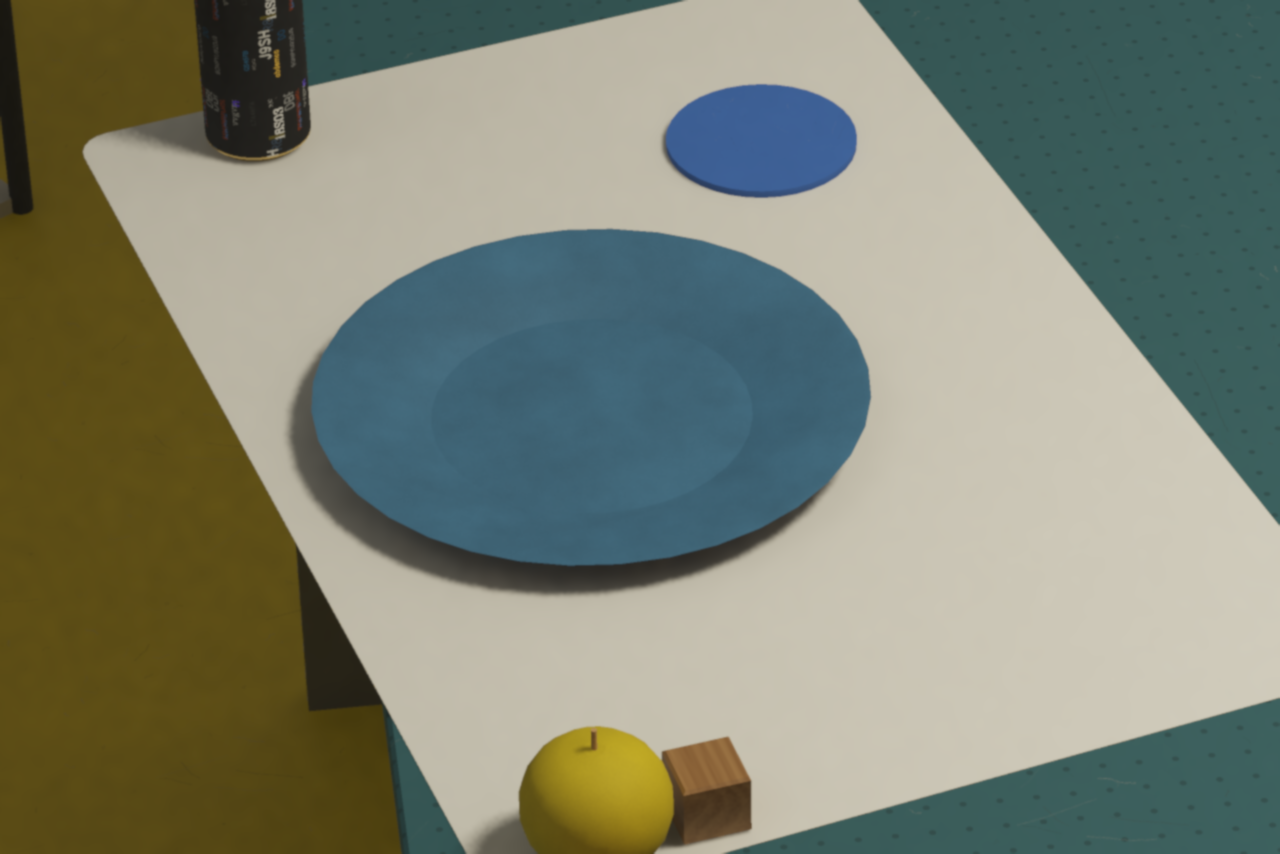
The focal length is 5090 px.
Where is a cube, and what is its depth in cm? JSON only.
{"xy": [709, 790], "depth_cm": 211.2}
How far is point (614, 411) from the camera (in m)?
2.360
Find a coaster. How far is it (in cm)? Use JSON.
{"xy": [761, 141], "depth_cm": 253.5}
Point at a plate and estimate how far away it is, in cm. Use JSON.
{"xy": [591, 396], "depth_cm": 237.0}
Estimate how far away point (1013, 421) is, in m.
2.355
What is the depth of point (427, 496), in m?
2.299
